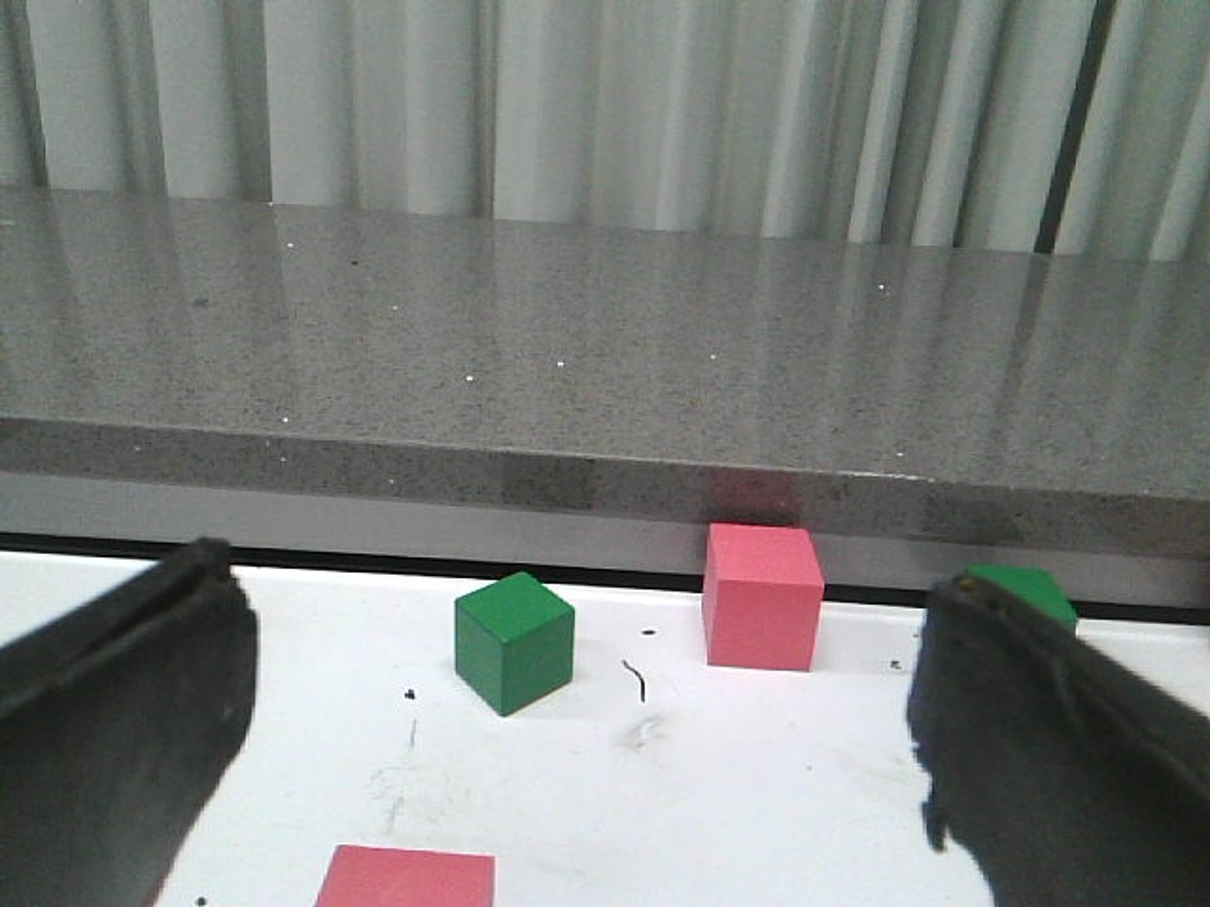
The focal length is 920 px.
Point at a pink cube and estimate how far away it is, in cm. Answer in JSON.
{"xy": [762, 594], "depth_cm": 51.5}
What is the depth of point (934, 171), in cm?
112.2
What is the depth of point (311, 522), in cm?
59.6
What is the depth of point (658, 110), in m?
1.100
